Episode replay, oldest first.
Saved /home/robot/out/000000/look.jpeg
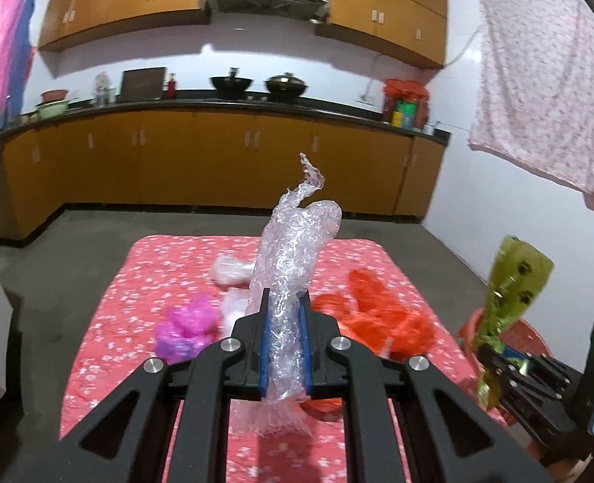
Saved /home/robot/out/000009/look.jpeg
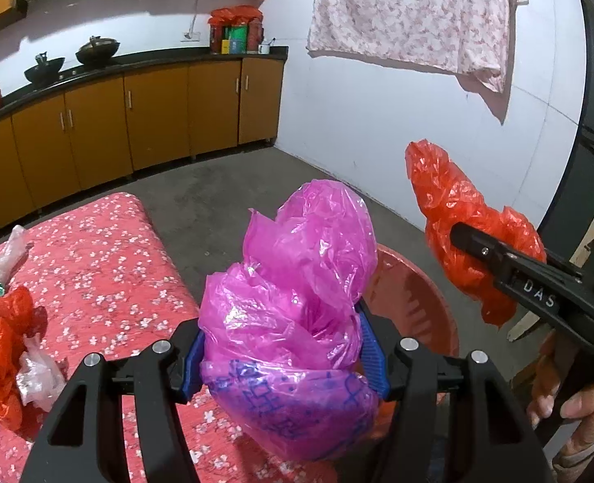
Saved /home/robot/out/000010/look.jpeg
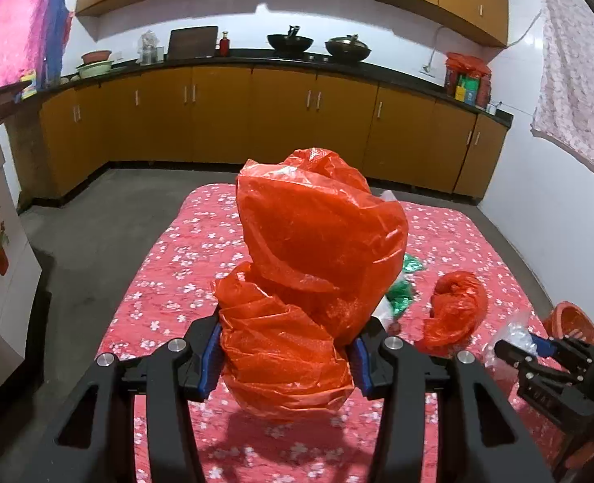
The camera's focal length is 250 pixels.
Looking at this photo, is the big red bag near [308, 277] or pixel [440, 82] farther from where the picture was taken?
pixel [440, 82]
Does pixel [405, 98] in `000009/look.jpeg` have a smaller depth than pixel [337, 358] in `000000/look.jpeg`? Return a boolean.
false
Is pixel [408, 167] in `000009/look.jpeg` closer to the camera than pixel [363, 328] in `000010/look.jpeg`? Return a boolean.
false
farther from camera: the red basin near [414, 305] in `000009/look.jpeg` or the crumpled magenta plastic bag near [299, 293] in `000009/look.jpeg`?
the red basin
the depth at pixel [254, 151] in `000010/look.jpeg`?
1.51 meters
